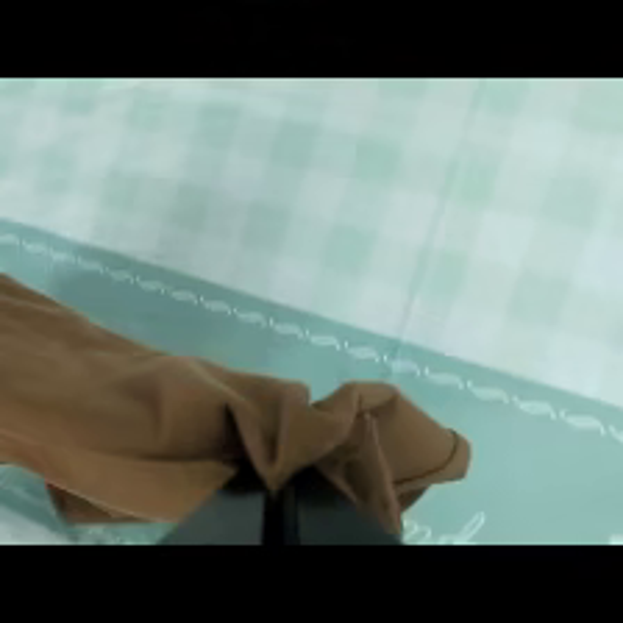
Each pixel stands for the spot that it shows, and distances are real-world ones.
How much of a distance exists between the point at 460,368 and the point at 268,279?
18.2 cm

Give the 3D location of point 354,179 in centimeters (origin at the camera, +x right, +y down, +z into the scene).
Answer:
(7.3, -14.5, 55.2)

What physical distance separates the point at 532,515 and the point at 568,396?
0.10 meters

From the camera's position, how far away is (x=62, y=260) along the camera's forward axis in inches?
24.86

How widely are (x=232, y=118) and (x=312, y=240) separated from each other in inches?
5.57

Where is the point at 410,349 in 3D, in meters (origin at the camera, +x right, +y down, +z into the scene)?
(0.116, 0.002, 0.529)

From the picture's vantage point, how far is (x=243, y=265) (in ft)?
1.90

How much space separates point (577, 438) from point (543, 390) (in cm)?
4.2

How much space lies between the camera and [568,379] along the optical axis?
19.29 inches

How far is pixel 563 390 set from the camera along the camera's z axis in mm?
491

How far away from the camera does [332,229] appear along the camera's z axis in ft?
1.82

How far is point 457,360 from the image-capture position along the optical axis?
51.6 centimetres

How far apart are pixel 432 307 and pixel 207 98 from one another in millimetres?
287

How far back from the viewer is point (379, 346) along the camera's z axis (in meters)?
0.54

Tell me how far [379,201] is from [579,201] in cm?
15.5

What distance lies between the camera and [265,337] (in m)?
0.57

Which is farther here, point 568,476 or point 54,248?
point 54,248

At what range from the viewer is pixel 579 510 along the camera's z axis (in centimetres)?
48.1

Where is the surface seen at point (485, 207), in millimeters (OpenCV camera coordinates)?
(175, -113, 519)
